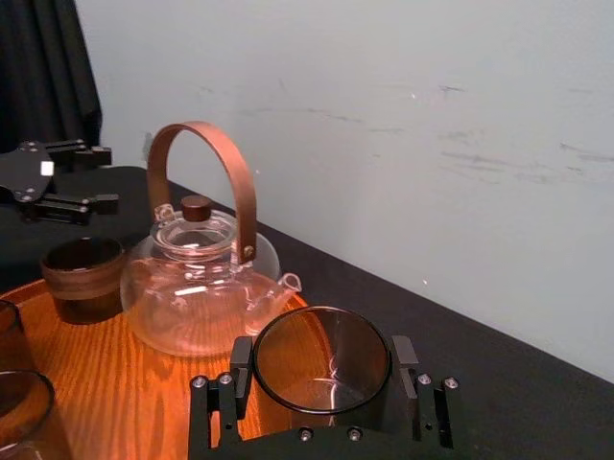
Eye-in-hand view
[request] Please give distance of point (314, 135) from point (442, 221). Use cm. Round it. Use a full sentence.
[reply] Point (314, 135) and point (442, 221) are 20cm apart.
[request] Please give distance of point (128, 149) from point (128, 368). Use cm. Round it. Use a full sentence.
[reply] Point (128, 149) and point (128, 368) are 73cm apart.
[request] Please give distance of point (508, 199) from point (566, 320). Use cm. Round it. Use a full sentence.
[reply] Point (508, 199) and point (566, 320) are 12cm apart.
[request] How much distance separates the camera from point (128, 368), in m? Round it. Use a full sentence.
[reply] The camera is separated from point (128, 368) by 0.31m.
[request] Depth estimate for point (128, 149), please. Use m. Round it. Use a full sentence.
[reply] Relative to the camera, point (128, 149) sits at a depth of 0.90m.
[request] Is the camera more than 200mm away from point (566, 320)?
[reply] yes
